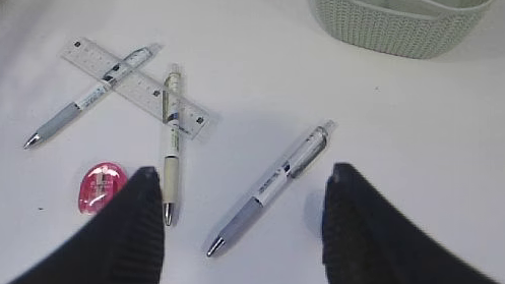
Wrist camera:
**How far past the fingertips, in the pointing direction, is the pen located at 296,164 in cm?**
24.0 cm

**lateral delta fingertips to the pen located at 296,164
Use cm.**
right by 5.0 cm

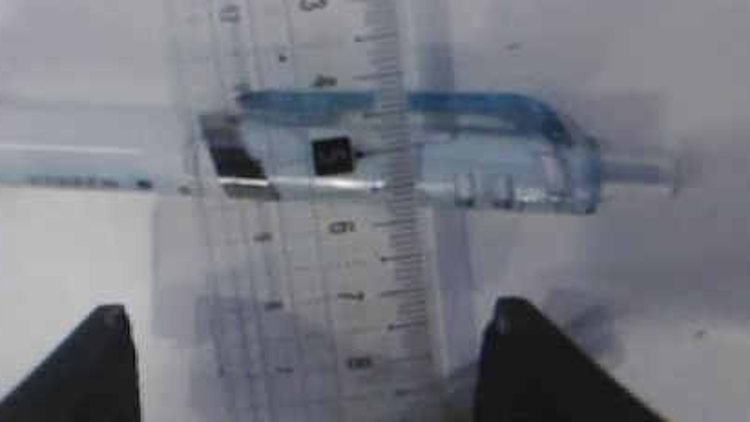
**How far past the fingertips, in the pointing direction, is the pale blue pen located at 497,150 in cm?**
0.8 cm

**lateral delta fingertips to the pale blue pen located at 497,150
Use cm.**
right by 2.6 cm

